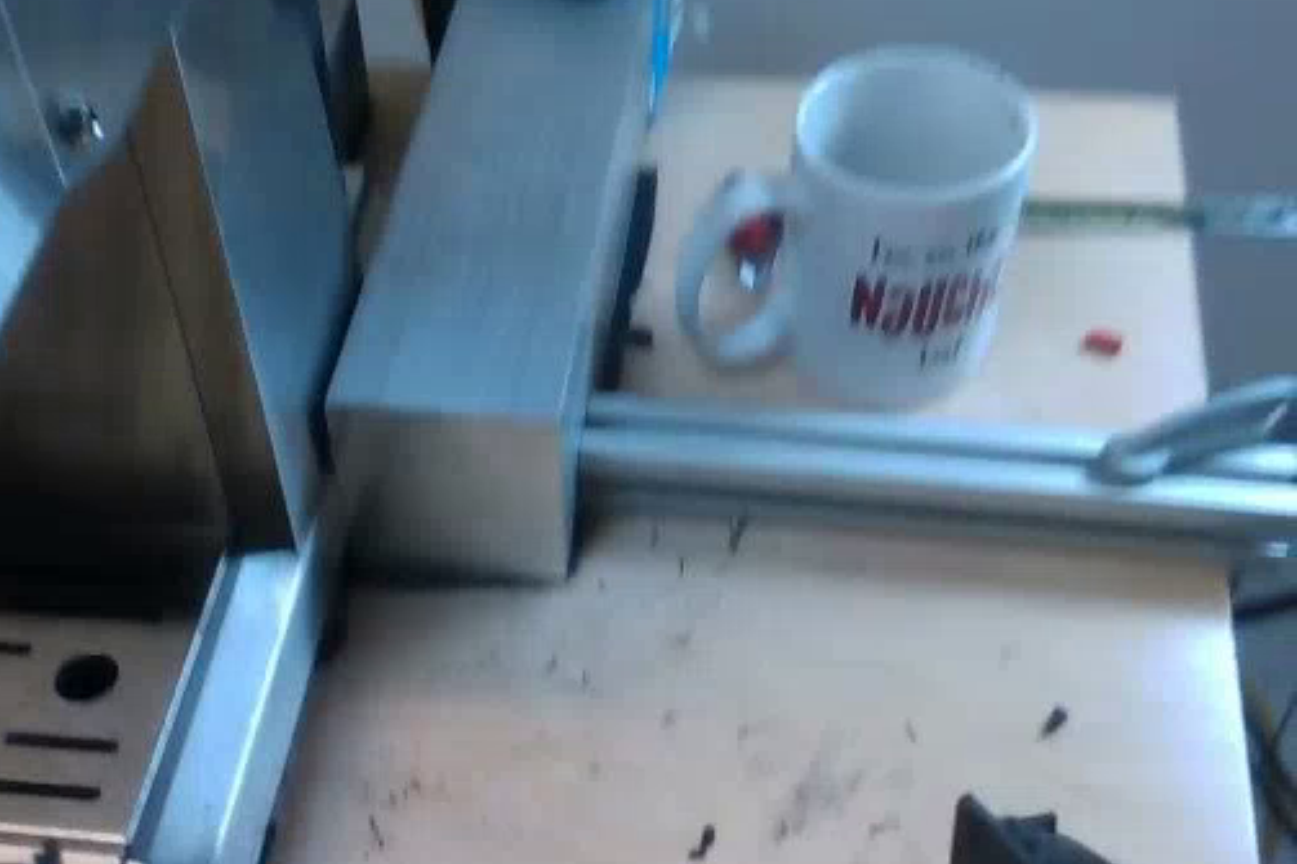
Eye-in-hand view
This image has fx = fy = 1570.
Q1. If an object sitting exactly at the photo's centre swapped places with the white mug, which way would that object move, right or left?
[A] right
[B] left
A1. A

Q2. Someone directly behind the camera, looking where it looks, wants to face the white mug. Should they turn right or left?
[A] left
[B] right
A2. B

